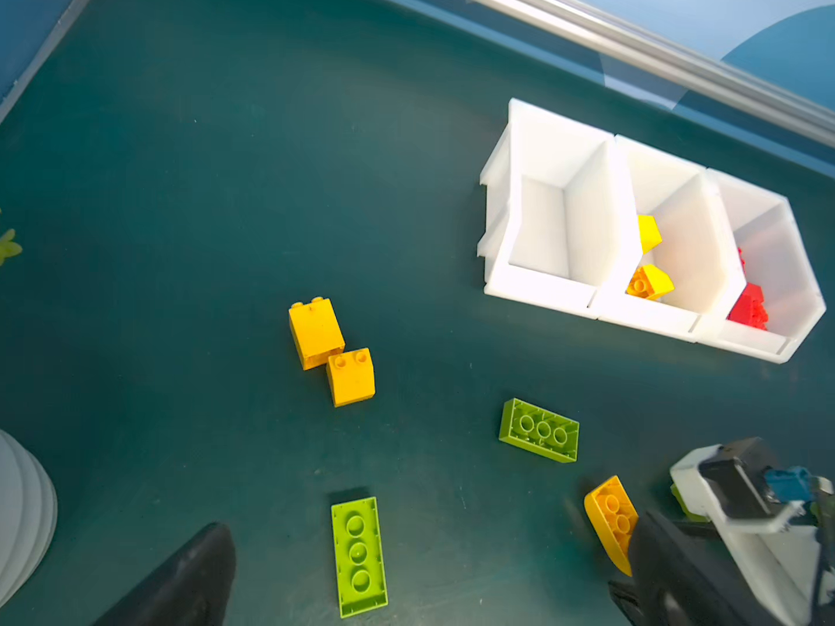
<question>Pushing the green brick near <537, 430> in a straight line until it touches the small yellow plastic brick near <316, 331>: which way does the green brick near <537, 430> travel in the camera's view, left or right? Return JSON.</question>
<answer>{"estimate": "left"}</answer>
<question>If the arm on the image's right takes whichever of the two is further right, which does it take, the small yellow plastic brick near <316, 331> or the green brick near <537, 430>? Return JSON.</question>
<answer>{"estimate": "the green brick"}</answer>
